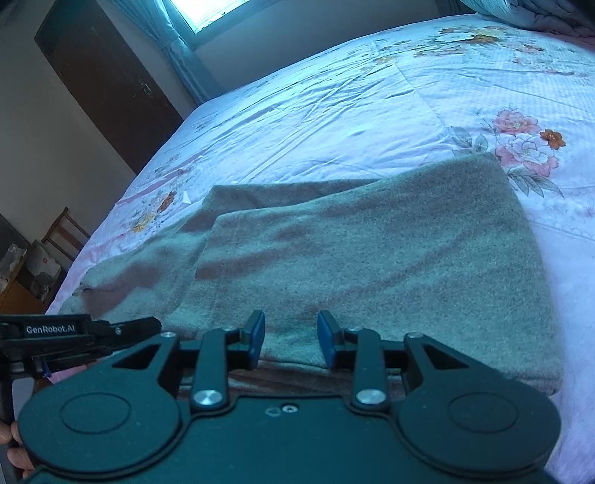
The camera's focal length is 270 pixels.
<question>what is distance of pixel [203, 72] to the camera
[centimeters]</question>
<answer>Around 146.9 centimeters.</answer>
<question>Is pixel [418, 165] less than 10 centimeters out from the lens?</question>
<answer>No.</answer>
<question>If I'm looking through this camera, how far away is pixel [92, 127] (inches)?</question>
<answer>Around 69.8 inches.</answer>
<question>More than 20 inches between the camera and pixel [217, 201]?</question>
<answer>No.</answer>
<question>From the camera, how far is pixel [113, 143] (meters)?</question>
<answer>Around 1.952 meters.</answer>
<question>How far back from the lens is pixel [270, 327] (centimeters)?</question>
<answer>Around 18.3 centimeters.</answer>
